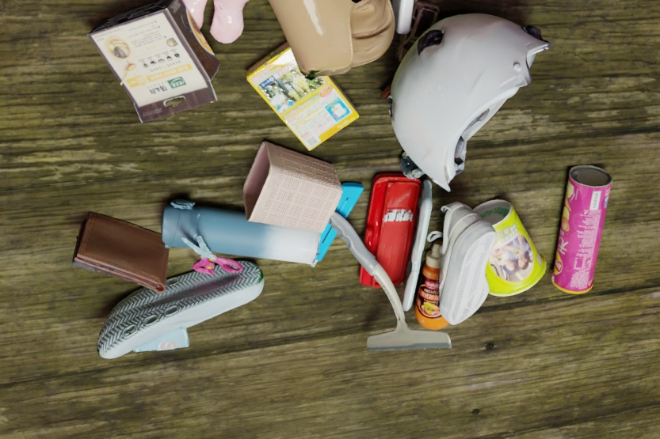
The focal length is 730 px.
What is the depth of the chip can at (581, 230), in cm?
119.6
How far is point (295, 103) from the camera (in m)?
0.964
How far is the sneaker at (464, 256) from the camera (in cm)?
109.7
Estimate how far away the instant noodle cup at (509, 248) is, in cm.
114.9
